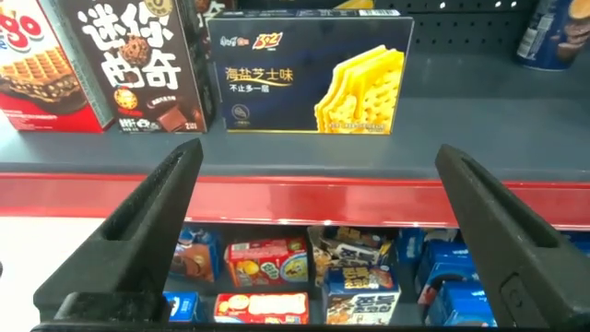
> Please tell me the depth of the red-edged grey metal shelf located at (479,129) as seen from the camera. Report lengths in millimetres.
294 millimeters
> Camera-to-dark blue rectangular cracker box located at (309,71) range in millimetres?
254 millimeters
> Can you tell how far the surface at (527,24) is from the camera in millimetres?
400 millimeters
